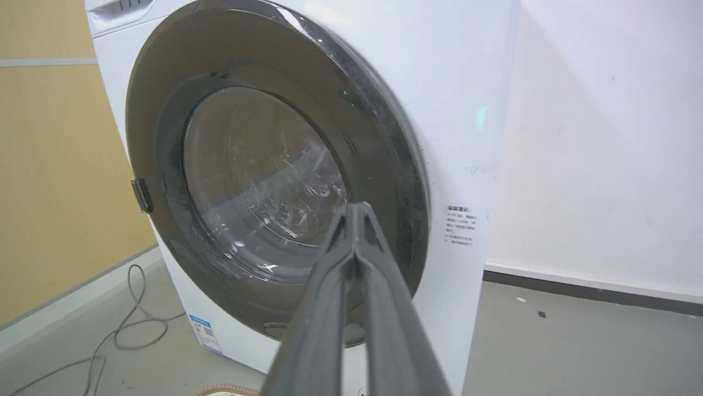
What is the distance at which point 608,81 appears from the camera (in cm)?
57.5

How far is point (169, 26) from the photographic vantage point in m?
0.30

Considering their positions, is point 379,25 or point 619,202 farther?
point 619,202

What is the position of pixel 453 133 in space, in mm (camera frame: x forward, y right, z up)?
(265, 101, 64)

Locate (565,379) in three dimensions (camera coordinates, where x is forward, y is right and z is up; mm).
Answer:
(567, 471, -399)

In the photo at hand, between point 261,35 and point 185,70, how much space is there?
13.0 centimetres

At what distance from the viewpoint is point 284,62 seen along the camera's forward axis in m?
0.26

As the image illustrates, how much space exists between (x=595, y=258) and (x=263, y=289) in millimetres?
854

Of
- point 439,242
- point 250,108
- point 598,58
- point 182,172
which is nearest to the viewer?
point 439,242

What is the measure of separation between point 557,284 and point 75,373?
1336 millimetres

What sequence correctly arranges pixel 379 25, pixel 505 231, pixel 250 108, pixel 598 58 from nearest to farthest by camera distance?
pixel 379 25
pixel 250 108
pixel 598 58
pixel 505 231

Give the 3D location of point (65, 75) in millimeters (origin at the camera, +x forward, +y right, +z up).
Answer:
(744, -844, 364)

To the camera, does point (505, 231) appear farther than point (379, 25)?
Yes

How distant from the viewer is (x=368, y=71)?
249mm

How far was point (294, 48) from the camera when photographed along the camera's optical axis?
0.825ft

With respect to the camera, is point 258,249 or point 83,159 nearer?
point 258,249

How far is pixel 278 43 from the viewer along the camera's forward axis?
255mm

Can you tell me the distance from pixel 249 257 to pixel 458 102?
1.348 feet

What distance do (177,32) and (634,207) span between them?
0.99 meters

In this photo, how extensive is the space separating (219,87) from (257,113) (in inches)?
2.25

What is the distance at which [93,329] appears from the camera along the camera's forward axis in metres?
0.79

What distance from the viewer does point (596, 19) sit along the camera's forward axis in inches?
21.36

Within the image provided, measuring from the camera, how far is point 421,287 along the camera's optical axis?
35.1 cm
